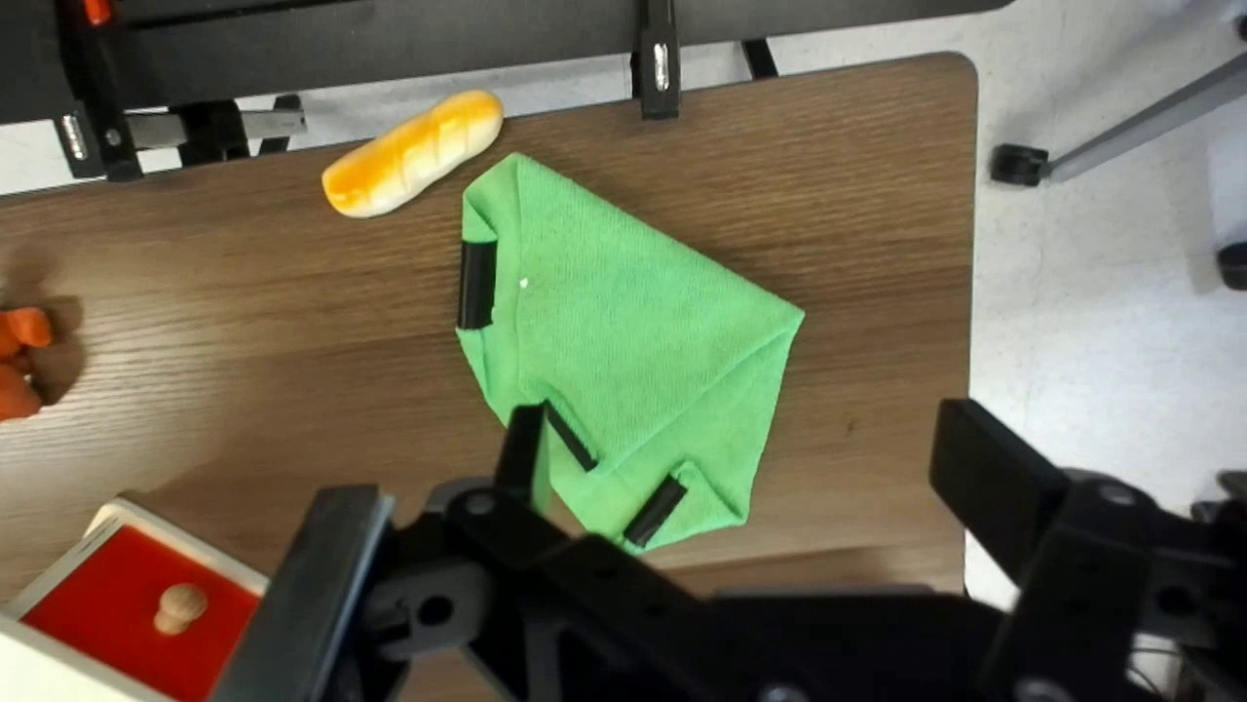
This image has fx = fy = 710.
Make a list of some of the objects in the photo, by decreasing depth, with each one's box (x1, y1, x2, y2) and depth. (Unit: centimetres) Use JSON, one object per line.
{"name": "orange toy", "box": [0, 308, 52, 421], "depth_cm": 40.4}
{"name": "green cloth", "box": [458, 154, 804, 552], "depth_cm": 40.0}
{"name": "toy bread", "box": [321, 90, 503, 217], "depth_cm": 36.6}

